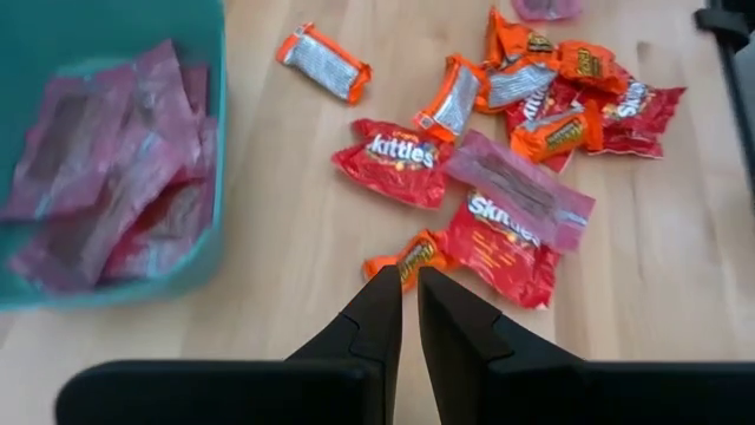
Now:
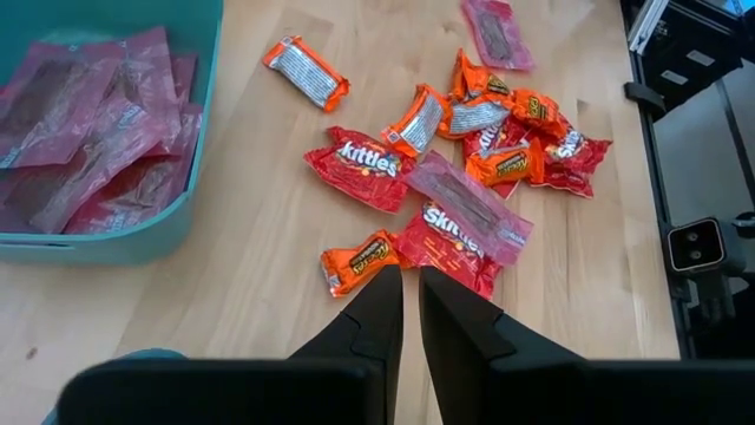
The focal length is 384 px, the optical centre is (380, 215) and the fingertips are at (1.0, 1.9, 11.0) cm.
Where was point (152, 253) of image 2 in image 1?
[190, 284]
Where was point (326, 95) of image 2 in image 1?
[347, 85]
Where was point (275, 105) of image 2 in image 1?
[295, 105]
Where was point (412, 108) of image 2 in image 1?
[444, 85]
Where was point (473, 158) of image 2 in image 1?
[519, 133]
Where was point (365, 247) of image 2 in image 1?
[408, 251]
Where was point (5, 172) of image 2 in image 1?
[40, 221]
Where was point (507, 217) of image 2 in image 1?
[563, 196]
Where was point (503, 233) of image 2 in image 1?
[560, 215]
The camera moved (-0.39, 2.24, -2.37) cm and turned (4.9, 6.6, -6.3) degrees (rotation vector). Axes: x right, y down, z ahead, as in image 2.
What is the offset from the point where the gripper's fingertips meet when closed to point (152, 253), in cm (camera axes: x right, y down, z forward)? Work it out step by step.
Same point in image 1: (190, 284)
Lens distortion: small
Without the rotation = (190, 284) rotated by (-4.9, -6.6, 6.3) degrees = (118, 299)
Parallax in y = 299 - 253 = 46 px
Pixels from centre = 299 - 215 = 84 px
Depth = (focal length * move down - pixels from centre * move ahead) / parallax = (384 * 2.24 - 84 * (-2.37)) / 46 = (860.16 - (-199.08)) / 46 = 1059.24 / 46 = 23.0 cm
Right of the camera = (x - centre x) * depth / focal length = (152 - 380) * 23.0 / 384 = -13.7 cm
Down from the camera = (y - centre y) * depth / focal length = (253 - 215) * 23.0 / 384 = 2.3 cm
From the fingertips = (right, down, depth) - fingertips = (-13.7, 2.3, 23.0) - (1.0, 1.9, 11.0) = (-14.7, 0.4, 12.0) cm
Between the fingers? no
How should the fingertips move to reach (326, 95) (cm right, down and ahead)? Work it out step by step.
Same point in image 1: (347, 85)
Lens distortion: small
Without the rotation = (347, 85) rotated by (-4.9, -6.6, 6.3) degrees = (316, 114)
Parallax in y = 114 - 95 = 19 px
Pixels from centre = 114 - 215 = -101 px
Depth = (focal length * move down - pixels from centre * move ahead) / parallax = (384 * 2.24 - (-101) * (-2.37)) / 19 = (860.16 - 239.37) / 19 = 620.79 / 19 = 32.7 cm
Right of the camera = (x - centre x) * depth / focal length = (326 - 380) * 32.7 / 384 = -4.6 cm
Down from the camera = (y - centre y) * depth / focal length = (95 - 215) * 32.7 / 384 = -10.2 cm
From the fingertips = (right, down, depth) - fingertips = (-4.6, -10.2, 32.7) - (1.0, 1.9, 11.0) = (-5.6, -12.1, 21.7) cm
Between the fingers? no
